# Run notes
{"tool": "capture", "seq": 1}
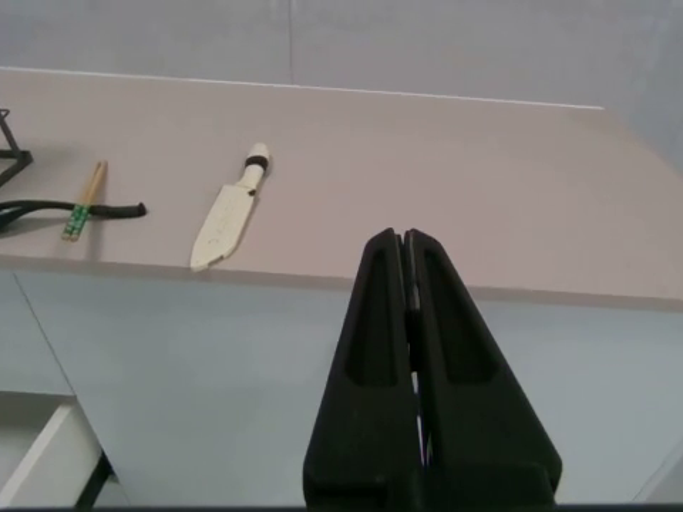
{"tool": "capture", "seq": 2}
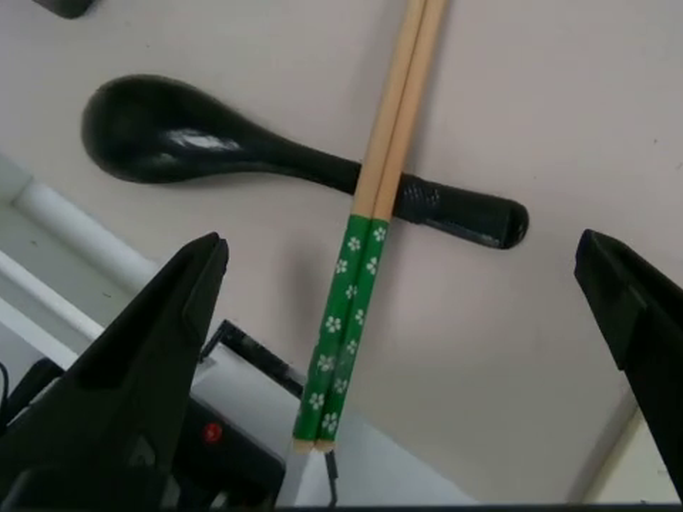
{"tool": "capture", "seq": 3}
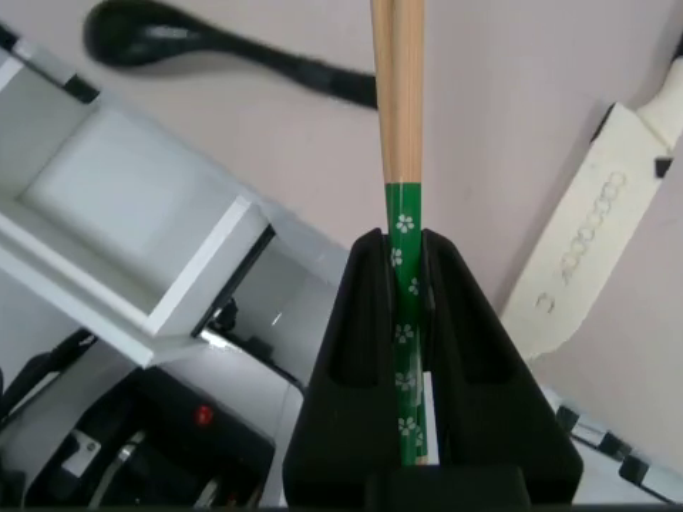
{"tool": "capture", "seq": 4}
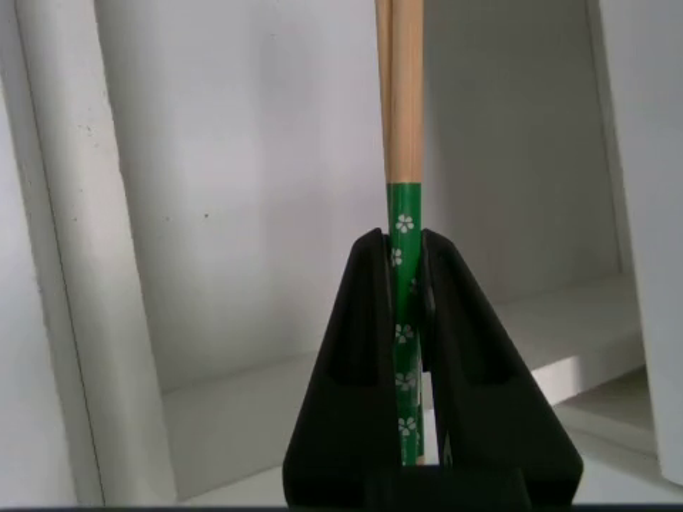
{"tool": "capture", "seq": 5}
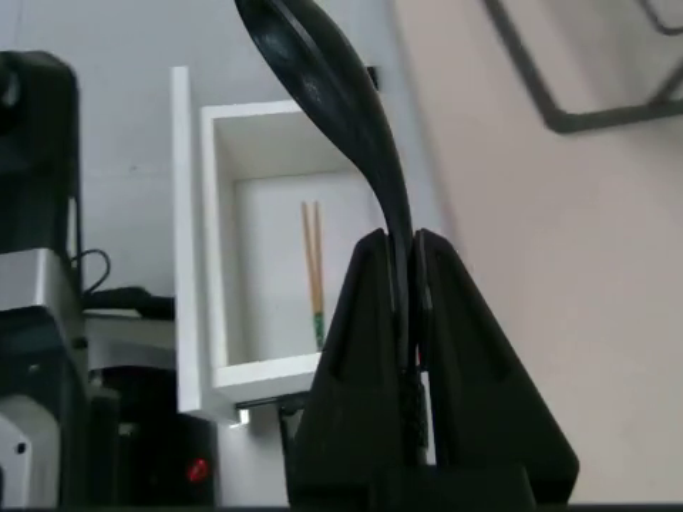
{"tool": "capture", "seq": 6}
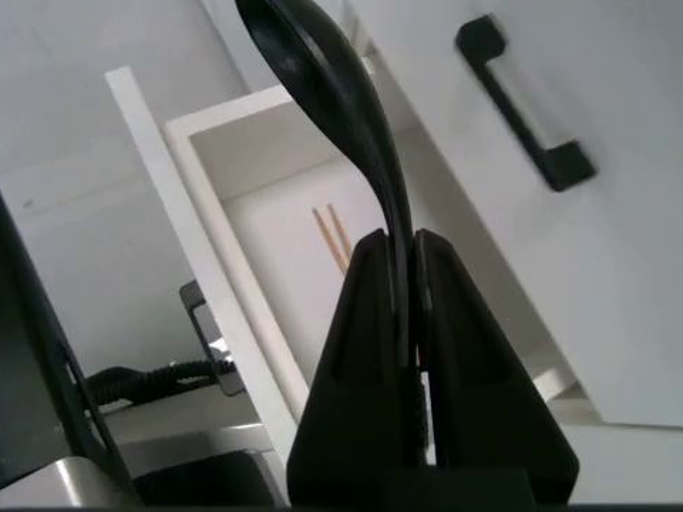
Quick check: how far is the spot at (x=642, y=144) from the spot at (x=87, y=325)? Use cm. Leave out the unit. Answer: 82
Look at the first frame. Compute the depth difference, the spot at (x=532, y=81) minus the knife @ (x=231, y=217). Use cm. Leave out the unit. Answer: 44
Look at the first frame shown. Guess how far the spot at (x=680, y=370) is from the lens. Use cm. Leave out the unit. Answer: 49
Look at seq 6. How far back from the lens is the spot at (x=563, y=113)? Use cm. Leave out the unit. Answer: 23
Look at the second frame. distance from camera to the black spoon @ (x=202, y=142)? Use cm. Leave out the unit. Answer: 16
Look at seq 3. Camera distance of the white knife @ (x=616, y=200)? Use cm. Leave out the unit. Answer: 22
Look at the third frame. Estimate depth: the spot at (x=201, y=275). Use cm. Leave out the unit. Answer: 54
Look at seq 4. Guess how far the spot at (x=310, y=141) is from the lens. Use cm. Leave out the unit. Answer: 28
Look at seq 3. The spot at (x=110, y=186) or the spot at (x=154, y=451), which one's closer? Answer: spot at (x=110, y=186)
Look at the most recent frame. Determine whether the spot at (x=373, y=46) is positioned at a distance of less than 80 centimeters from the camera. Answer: yes
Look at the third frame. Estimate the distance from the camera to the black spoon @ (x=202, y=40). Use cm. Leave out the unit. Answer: 24
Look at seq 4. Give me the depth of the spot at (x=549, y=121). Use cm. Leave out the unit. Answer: 33
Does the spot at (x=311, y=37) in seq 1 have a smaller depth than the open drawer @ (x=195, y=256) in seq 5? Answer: no
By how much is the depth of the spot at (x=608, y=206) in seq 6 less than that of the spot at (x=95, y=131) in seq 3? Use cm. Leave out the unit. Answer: 41
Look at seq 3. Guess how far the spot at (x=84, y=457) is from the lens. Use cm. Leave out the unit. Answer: 75
